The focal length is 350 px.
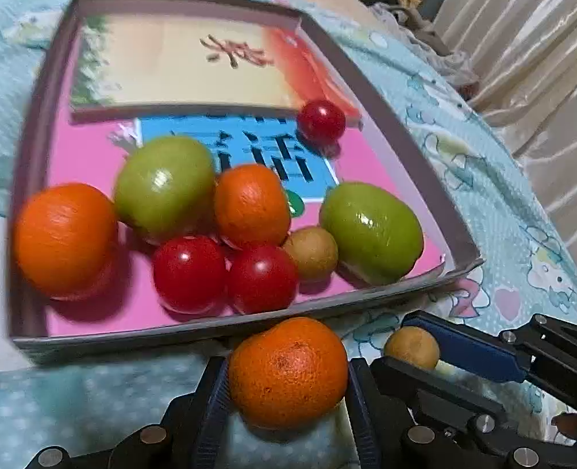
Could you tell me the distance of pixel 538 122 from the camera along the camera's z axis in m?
1.12

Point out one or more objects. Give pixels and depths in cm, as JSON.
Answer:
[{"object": "printed card", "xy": [184, 61], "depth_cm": 21.5}, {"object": "orange tangerine", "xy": [288, 372], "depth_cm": 9.7}, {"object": "shallow grey-walled tray", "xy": [34, 125], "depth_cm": 13.0}]

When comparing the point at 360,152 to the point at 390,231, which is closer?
the point at 390,231

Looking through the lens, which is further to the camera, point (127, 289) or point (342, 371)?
point (127, 289)

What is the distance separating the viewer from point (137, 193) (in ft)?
0.39

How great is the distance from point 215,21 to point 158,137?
205mm

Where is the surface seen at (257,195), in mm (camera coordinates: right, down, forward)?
(-12, -15, 138)

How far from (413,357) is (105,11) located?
1.080 feet

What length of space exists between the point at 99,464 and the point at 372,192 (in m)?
0.15

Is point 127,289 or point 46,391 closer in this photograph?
point 46,391

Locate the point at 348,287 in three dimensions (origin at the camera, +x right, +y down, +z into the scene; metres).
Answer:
(0.029, 0.025, 0.170)

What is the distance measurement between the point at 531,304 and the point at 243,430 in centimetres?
27.7

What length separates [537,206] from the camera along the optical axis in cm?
34.7

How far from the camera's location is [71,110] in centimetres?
15.9

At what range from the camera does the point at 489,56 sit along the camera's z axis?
130.3cm

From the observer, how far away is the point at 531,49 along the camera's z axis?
1028 mm

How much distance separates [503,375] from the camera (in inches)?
4.78

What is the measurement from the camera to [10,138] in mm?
133
